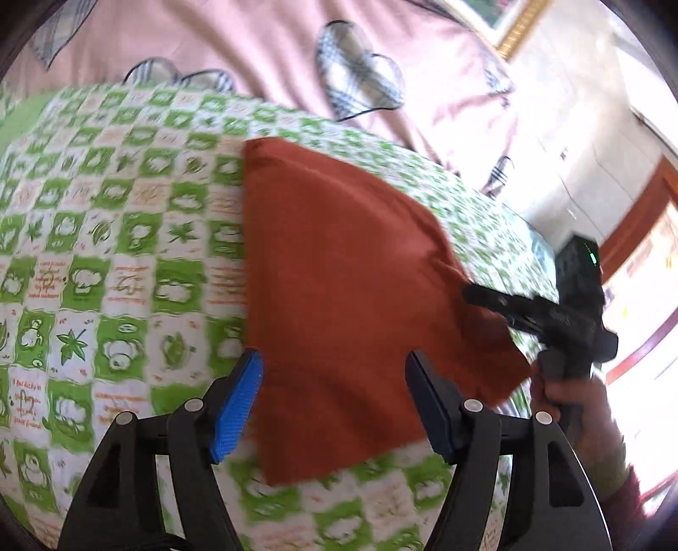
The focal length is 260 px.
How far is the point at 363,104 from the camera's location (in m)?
0.395

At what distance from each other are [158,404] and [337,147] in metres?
0.384

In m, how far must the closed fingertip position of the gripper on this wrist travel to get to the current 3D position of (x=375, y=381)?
0.050

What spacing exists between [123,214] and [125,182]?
0.153 feet

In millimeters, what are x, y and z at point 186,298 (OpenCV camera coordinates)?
(-100, 9, 156)

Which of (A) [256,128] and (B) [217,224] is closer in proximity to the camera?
(B) [217,224]

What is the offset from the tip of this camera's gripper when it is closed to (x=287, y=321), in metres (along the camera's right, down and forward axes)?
(-0.029, -0.012, 0.030)

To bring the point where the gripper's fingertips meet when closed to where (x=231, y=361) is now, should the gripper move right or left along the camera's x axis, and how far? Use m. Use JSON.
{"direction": "left", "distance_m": 0.063}

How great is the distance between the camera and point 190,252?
176 mm

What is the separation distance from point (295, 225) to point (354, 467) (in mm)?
178

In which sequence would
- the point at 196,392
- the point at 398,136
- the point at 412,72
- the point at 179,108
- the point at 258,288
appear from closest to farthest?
the point at 196,392
the point at 258,288
the point at 179,108
the point at 412,72
the point at 398,136

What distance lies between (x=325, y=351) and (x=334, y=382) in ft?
0.066

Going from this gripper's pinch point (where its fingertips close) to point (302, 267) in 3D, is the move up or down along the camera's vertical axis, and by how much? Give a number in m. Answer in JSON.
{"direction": "up", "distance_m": 0.047}

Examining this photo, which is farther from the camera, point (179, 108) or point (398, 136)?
point (398, 136)

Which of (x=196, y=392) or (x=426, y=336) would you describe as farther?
(x=426, y=336)

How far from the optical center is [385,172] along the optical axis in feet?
1.220

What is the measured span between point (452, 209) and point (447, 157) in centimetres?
22.8

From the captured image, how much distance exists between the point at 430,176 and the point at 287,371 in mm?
465

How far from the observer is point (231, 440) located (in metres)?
0.070

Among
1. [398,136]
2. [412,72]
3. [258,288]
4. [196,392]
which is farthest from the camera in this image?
[398,136]

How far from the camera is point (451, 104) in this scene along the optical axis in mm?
437

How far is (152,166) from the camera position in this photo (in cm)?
19.7

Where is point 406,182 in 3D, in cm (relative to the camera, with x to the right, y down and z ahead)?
(11.4, -16.2, 37.9)

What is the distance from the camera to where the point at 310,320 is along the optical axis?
0.166m

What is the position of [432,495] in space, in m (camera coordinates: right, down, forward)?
(0.073, 0.157, 0.137)

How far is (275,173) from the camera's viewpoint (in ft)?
0.743

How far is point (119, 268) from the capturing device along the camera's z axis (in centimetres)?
14.4
